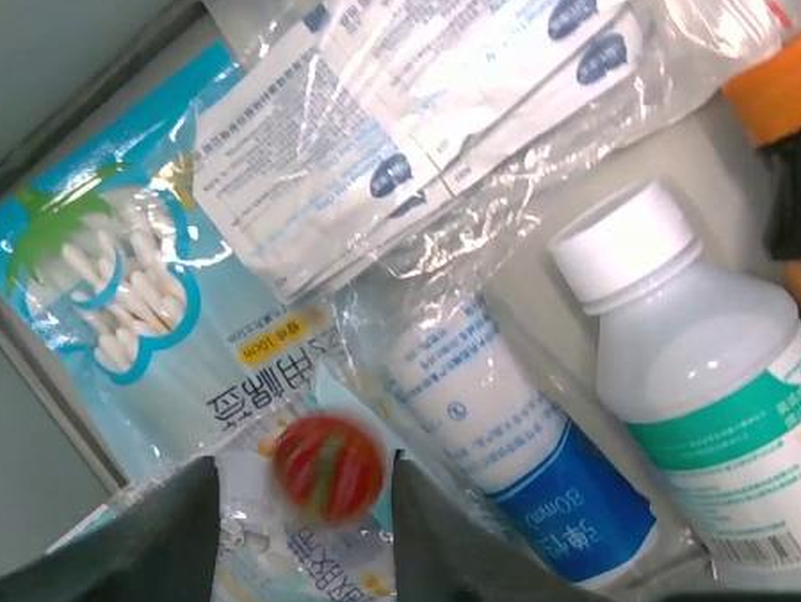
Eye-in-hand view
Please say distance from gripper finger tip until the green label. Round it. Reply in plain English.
The gap from the gripper tips to the green label is around 9 centimetres.
